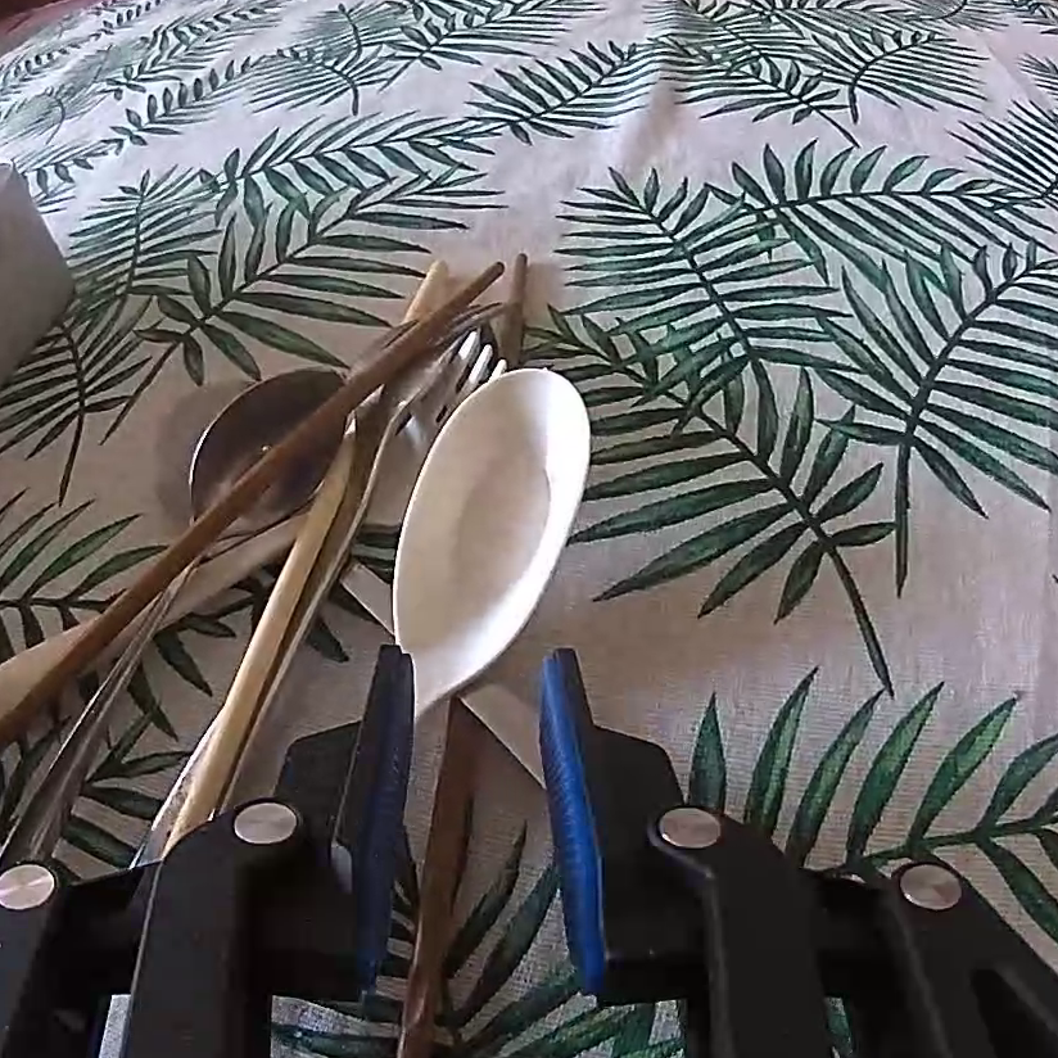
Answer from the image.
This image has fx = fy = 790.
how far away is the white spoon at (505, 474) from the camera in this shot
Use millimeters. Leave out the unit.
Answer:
147
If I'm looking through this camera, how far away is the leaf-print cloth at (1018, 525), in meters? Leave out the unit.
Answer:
0.147
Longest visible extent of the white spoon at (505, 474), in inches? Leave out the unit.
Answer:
2.7
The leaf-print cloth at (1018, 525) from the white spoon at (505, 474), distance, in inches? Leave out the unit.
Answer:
4.6
